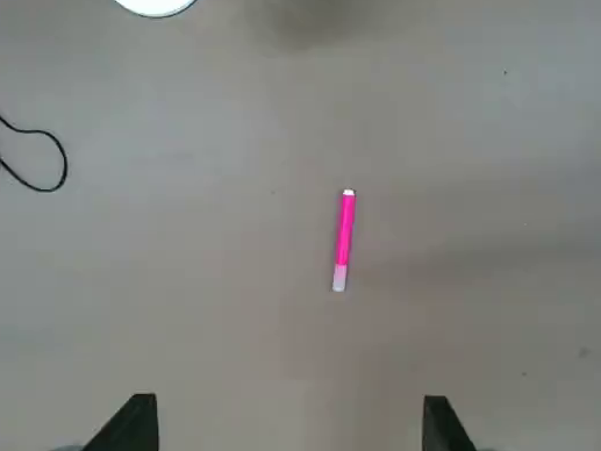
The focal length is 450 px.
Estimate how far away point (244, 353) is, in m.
0.619
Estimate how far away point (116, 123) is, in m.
0.557
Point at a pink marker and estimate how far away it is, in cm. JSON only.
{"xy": [350, 198], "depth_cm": 56.6}
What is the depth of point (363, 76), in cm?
54.8
